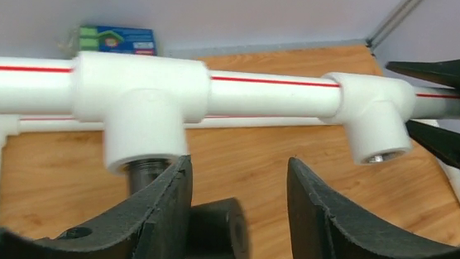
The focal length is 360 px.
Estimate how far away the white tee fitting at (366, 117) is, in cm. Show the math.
True size ≈ 5.7 cm
Edges: (363, 164), (370, 75)
Size in pixels = √((370 - 363)² + (164 - 75)²) = 89 px
Distance = focal length · true size / size in pixels = 360 · 5.7 / 89 = 23.1 cm
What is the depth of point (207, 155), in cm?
61.4
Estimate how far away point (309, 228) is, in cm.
9.7
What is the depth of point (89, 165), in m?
0.531
